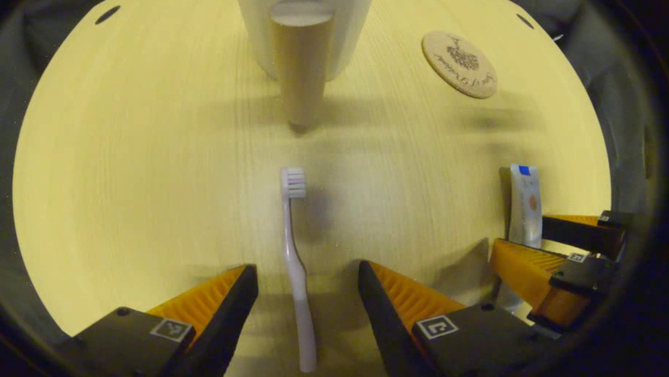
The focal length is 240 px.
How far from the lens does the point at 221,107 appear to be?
163 millimetres

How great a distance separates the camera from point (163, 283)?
143mm

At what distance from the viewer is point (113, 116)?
0.144 meters

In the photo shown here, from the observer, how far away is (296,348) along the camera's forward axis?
15.3 cm

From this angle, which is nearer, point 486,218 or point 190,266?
point 190,266

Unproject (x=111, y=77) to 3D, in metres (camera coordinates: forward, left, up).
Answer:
(0.143, 0.249, 0.141)

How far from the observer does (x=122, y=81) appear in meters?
0.146

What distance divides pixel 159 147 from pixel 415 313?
21.8cm

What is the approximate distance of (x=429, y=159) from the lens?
18.5 cm

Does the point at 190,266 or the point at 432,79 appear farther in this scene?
the point at 432,79

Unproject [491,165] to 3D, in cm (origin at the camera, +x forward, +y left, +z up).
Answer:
(19.5, -15.8, 2.2)

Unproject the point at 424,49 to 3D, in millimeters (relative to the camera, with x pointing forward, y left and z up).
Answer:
(194, -102, 161)

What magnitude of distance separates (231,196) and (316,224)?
6.6 centimetres

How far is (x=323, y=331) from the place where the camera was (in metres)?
0.158

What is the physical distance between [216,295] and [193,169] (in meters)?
0.108

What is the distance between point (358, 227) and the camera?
0.562ft

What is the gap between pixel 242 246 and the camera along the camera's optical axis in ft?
0.510

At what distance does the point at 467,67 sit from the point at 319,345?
344mm

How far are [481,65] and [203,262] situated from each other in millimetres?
366

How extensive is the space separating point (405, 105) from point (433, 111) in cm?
2.9
